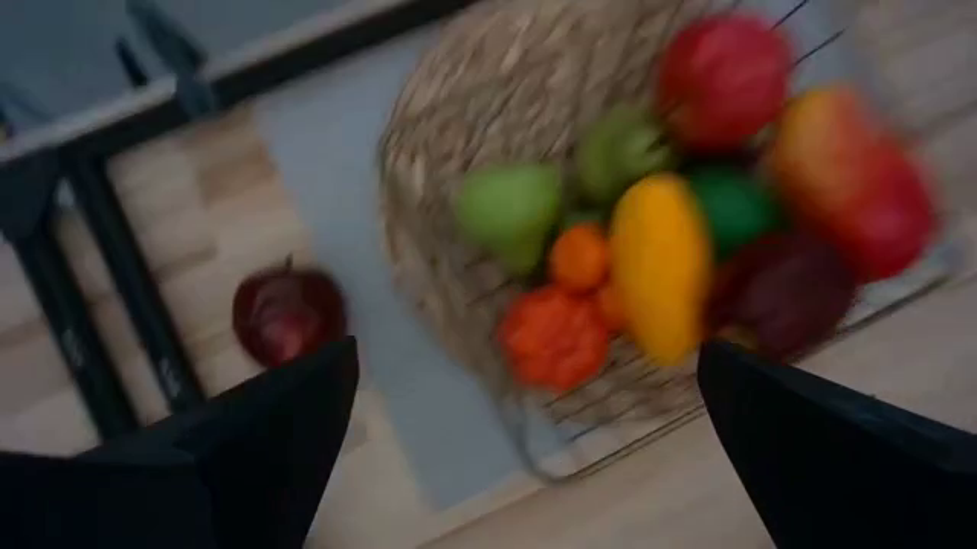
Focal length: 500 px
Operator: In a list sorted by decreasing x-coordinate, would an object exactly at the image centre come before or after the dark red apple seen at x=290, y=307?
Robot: before
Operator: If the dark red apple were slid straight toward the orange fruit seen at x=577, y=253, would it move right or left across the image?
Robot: right
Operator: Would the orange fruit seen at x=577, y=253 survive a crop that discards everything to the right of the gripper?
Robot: no
